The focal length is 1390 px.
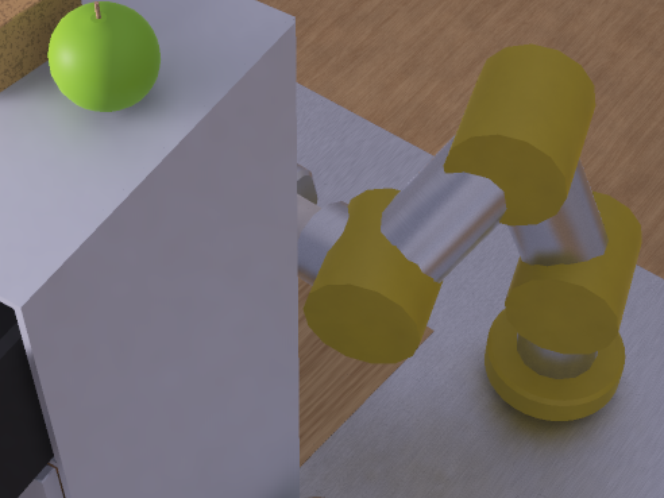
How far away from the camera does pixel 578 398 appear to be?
135.1cm

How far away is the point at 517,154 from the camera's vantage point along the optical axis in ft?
3.708

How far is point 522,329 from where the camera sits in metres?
1.296

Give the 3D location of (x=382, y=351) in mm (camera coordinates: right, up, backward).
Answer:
(44, -90, -1210)

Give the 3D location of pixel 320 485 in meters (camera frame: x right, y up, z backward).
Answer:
(-0.011, -0.226, -1.325)

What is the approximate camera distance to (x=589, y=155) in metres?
2.633

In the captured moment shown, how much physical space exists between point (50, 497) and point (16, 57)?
258 millimetres

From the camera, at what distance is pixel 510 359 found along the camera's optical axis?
4.526 ft

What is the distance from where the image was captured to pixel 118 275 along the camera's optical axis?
0.762 meters

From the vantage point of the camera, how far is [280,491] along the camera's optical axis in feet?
3.917

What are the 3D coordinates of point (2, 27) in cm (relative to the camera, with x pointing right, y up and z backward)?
(-17.8, 11.9, -75.5)

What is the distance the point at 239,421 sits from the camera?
3.379 feet

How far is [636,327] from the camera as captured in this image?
145.1cm
